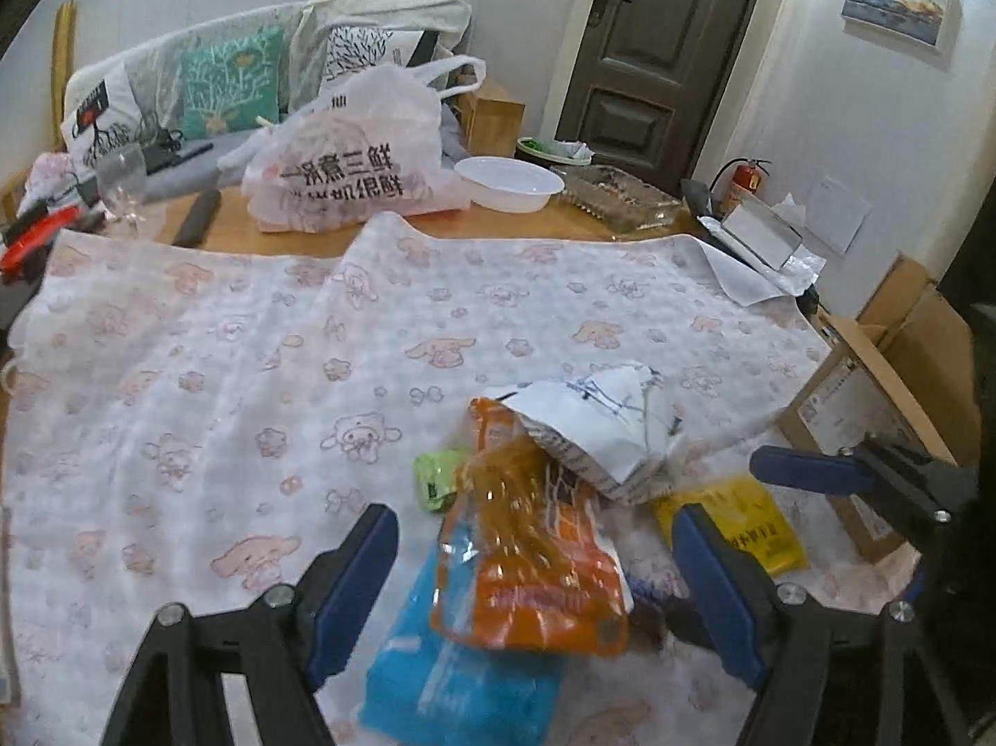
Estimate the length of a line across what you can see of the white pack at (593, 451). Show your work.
Actual span ≈ 6.0 cm
Edge pixels: (578, 379), (603, 494)
Span in the image = √((603 − 578)² + (494 − 379)²) = 118 px
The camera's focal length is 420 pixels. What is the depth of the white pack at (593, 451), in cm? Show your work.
Depth = focal length × actual span / span in the image = 420 × 6.0 / 118 = 21.4 cm
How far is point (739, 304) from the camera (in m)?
0.463
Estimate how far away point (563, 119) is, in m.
1.706
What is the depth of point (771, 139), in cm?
160.1
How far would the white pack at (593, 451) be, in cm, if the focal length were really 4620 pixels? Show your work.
Depth = focal length × actual span / span in the image = 4620 × 6.0 / 118 = 234.9 cm
